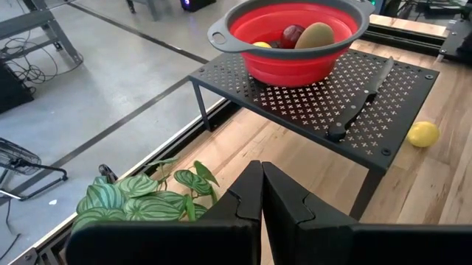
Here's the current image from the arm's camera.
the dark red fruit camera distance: 38.1 cm
